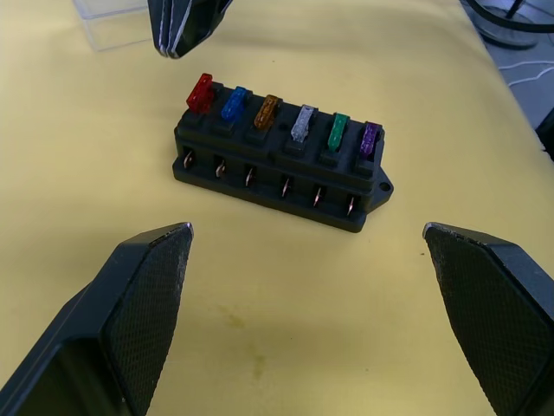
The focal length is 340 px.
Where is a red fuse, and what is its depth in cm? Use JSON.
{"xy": [201, 92], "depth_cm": 16.0}
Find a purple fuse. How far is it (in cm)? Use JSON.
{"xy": [370, 138], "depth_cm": 14.9}
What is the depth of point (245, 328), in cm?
13.5
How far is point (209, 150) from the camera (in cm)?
15.6
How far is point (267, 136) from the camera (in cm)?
15.4
